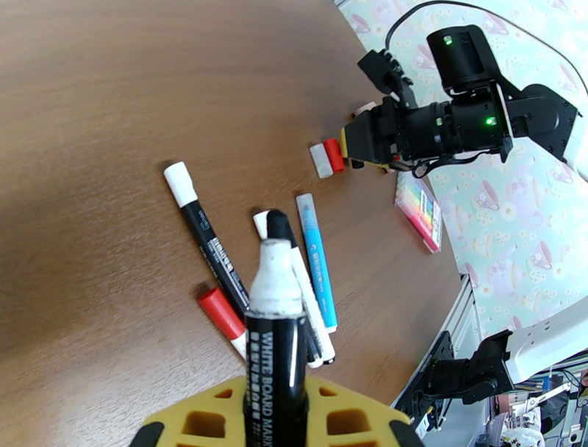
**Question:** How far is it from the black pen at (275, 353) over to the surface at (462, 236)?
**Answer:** 662 millimetres

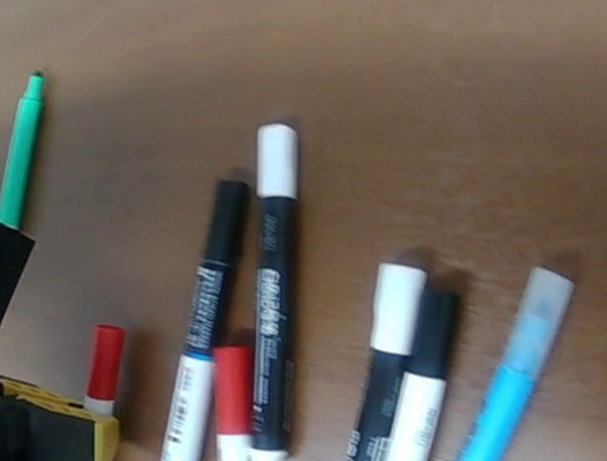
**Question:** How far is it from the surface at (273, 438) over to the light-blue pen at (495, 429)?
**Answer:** 92 millimetres

